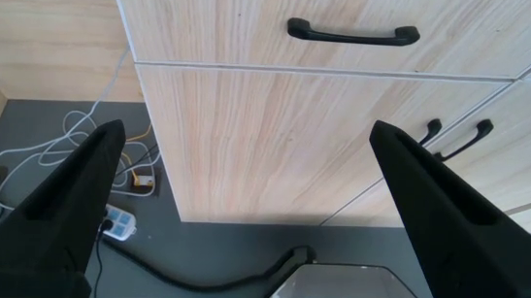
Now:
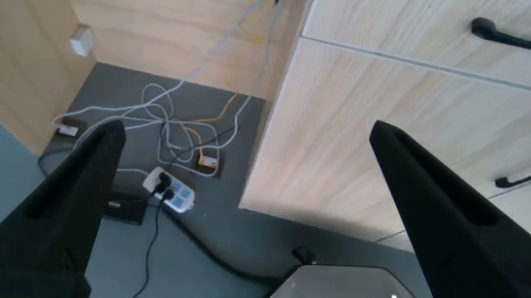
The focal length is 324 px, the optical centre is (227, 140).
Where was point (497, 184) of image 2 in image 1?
hidden
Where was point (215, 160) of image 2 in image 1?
[151, 177]
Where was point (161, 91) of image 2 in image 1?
[82, 117]
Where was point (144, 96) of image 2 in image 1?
[65, 126]
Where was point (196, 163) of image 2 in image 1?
[131, 185]
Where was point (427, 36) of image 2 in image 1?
[254, 42]
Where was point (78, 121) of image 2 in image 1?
out of view
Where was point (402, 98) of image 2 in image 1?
[267, 101]
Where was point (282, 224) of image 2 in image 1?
[228, 228]
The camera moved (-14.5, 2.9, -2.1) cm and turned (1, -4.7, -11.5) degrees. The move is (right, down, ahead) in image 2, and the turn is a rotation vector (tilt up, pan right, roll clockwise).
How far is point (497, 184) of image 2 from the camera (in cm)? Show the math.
Same point in image 1: hidden, so can't triangulate
Estimated depth: about 56.8 cm
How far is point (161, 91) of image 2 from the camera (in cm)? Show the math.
Same point in image 1: (82, 117)
Lens distortion: small
Corrected for the turn = (82, 117) rotated by (-1, 4.7, 11.5) degrees = (119, 98)
Shift in x = 119 - 161 = -42 px
Pixels from centre = 119 - 227 = -108 px
Depth = (focal length * move right - pixels from centre * move ahead) / shift = (324 * (-14.5) - (-108) * (-2.1)) / (-42) = (-4698 - 226.8) / (-42) = -4924.8 / (-42) = 117.3 cm
